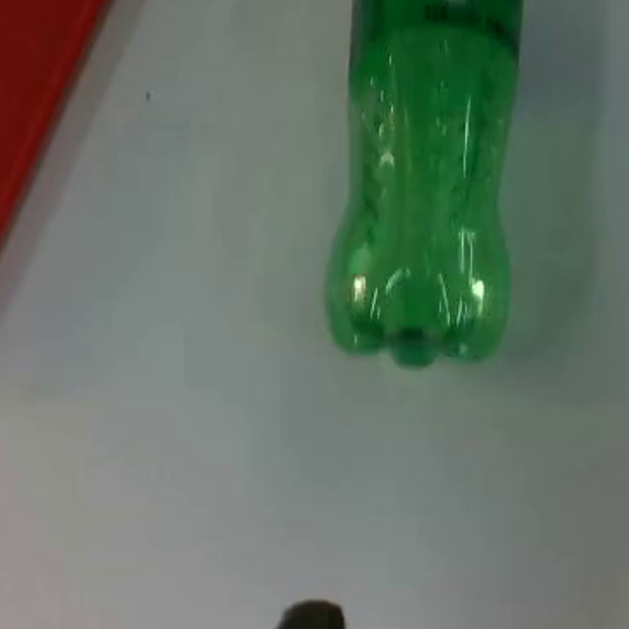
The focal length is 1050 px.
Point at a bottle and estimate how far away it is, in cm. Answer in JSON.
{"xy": [419, 269], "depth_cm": 32.9}
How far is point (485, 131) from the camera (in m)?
0.34
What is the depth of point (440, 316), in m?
0.34
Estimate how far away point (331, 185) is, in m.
0.39
